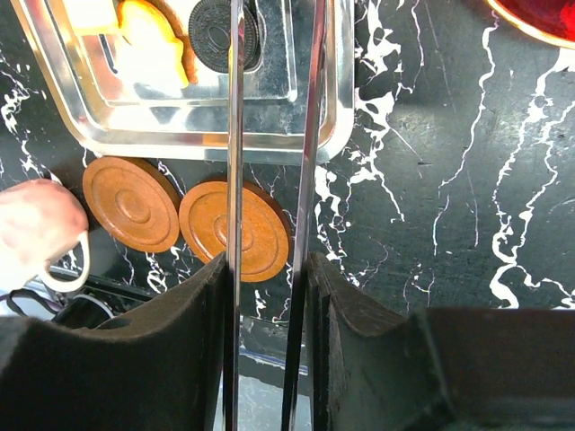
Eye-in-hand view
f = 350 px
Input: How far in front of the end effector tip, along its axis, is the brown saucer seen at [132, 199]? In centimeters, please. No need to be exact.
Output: 15
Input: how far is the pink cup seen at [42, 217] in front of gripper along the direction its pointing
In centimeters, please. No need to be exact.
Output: 14
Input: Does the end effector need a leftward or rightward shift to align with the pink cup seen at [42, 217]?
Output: left
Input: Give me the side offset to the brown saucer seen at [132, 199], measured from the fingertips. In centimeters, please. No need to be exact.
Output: 14 left
